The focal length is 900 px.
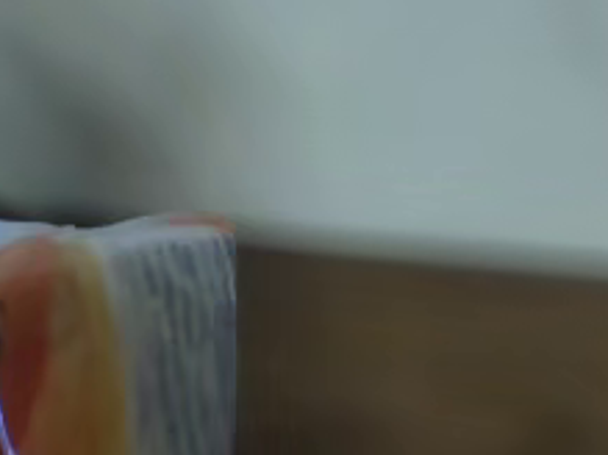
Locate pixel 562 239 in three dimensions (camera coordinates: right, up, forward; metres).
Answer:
(0.096, -0.006, 0.375)

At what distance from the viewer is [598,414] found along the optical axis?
1.161 ft

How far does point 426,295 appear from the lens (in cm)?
35.1

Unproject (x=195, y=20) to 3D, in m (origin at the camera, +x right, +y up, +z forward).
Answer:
(-0.035, 0.065, 0.290)

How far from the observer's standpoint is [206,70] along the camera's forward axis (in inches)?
11.71

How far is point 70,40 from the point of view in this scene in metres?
0.28

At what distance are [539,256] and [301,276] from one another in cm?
10.1

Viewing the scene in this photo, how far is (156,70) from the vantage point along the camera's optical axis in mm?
293

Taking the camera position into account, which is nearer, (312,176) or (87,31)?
(87,31)

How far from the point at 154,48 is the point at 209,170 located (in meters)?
0.05

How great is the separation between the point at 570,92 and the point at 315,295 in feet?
0.37

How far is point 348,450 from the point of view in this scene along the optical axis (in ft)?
1.00

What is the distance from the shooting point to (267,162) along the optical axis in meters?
0.32

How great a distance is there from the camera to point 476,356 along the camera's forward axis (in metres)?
0.34

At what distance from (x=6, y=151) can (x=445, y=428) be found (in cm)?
17.8

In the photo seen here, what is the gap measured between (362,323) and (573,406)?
85mm

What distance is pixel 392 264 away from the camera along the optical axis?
0.35m

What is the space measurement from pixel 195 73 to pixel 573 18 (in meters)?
0.13

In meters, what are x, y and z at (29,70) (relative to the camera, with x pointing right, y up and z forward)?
(-0.087, 0.050, 0.281)
